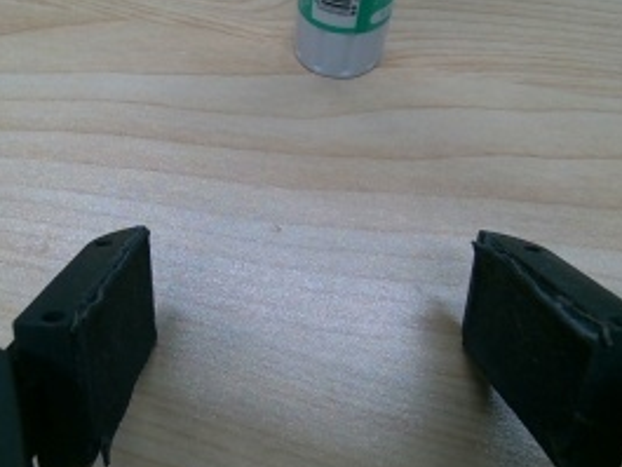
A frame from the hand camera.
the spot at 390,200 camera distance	0.124 meters
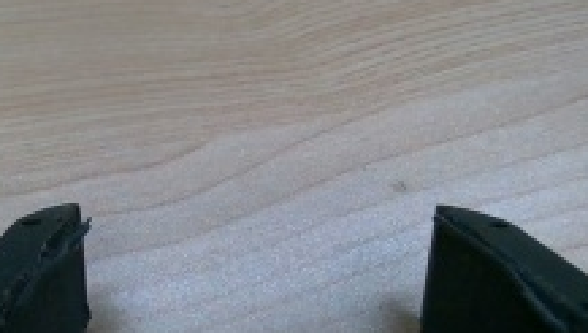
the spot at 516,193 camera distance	0.132 meters
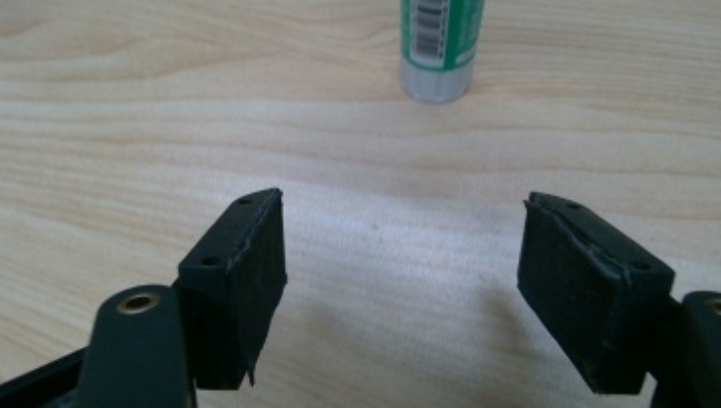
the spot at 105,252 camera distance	0.131 meters
